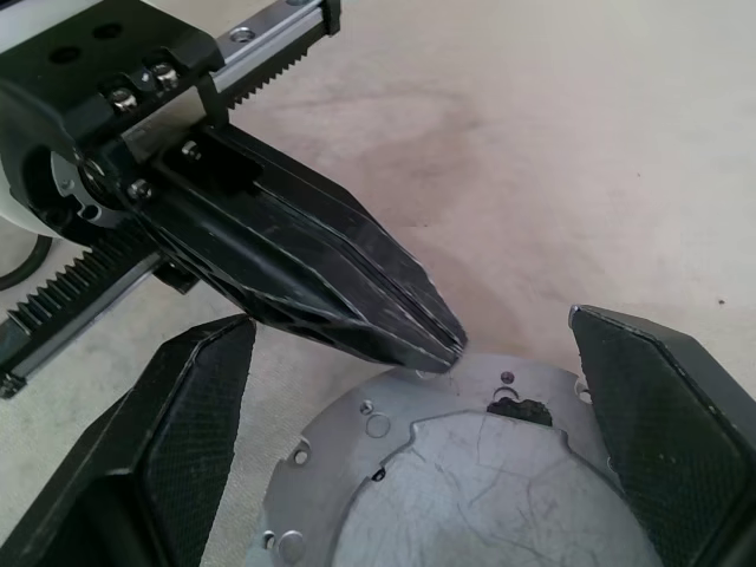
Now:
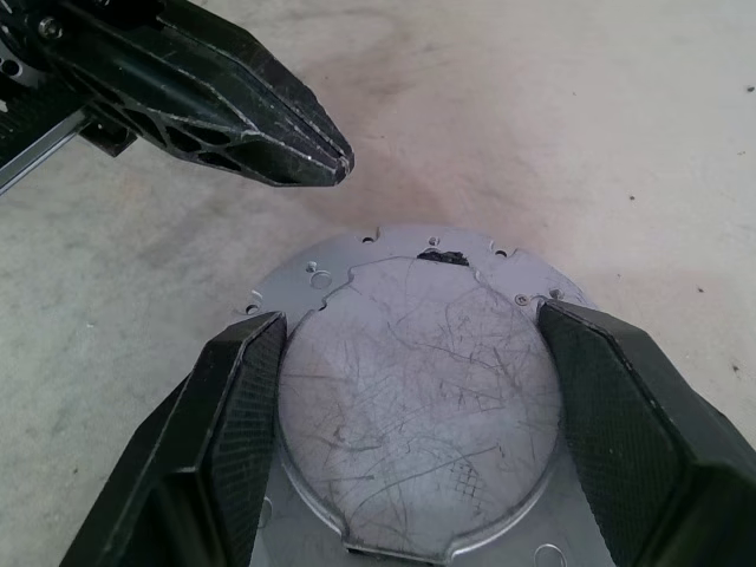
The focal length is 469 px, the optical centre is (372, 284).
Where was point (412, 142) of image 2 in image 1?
[461, 232]
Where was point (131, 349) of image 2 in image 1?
hidden
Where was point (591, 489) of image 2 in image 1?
on the gripper
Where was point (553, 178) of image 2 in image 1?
[624, 277]
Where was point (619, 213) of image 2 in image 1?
[709, 321]
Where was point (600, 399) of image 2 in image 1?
on the gripper
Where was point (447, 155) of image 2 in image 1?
[500, 247]
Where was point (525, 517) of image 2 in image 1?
out of view
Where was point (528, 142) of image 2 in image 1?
[592, 232]
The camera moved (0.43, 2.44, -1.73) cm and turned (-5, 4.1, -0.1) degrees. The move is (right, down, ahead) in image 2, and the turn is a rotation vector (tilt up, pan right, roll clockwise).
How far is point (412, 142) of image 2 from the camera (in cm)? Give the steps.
Same point in image 1: (461, 232)
Lens distortion: small
With the camera's turn undone = (461, 232) rotated by (5, -4.1, 0.1) degrees = (428, 191)
Disparity in y = 191 - 142 = 49 px
Pixels from centre = 191 - 284 = -93 px
Depth = (focal length * move down - pixels from centre * move ahead) / disparity = (469 * 2.44 - (-93) * (-1.73)) / 49 = (1144.36 - 160.89) / 49 = 983.47 / 49 = 20.1 cm
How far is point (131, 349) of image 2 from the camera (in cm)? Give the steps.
Same point in image 1: hidden, so can't triangulate
Depth: about 14.6 cm
